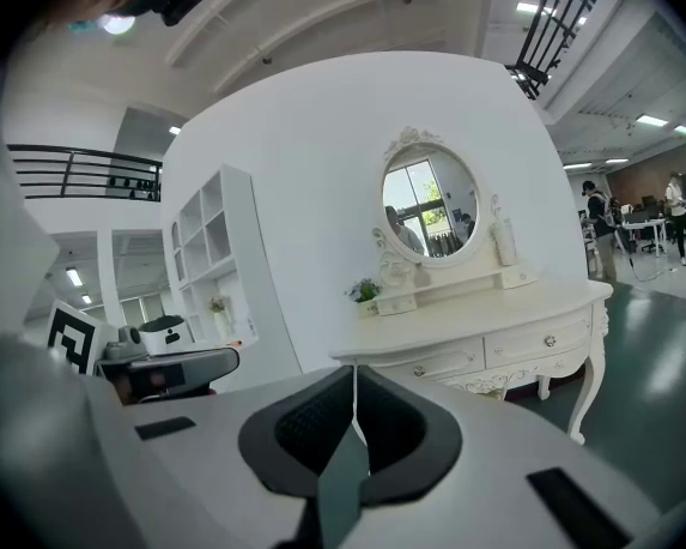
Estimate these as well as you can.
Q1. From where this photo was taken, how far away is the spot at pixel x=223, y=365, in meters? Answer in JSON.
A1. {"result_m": 0.143}

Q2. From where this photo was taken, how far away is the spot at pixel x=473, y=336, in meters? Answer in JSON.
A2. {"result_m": 0.404}

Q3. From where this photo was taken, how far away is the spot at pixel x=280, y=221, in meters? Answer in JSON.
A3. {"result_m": 1.121}

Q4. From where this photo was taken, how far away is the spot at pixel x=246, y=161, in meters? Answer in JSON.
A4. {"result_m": 1.195}

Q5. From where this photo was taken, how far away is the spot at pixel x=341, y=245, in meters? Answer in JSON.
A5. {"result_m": 0.975}

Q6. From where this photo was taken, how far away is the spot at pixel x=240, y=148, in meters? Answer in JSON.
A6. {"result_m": 1.210}

